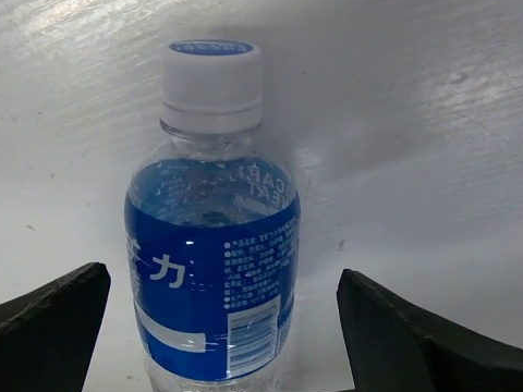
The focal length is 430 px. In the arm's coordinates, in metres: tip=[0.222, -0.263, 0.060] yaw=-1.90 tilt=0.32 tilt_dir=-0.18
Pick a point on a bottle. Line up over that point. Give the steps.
Bottle: pixel (203, 279)
Going straight down, the gripper lands at: (231, 208)
Offset right in the picture ≈ -0.004 m
Offset up in the picture ≈ 0.011 m (measured in the arm's xy plane; from this camera angle, the point appears below the landing spot)
Picture right, in the arm's axes = (cos(yaw), sin(yaw)) = (cos(-1.90), sin(-1.90)) = (-0.323, -0.946)
Picture up, in the arm's axes = (-sin(yaw), cos(yaw)) = (0.946, -0.323)
Move = offset right * picture right + offset up * picture up = -0.004 * (-0.323, -0.946) + 0.011 * (0.946, -0.323) = (0.012, 0.000) m
New position = tip + move = (0.222, -0.263) + (0.012, 0.000) = (0.234, -0.263) m
Distance to move = sqrt(0.012^2 + 0.000^2) = 0.012 m
Lined up to begin with (within 0.02 m)? 0.012 < 0.02, so yes
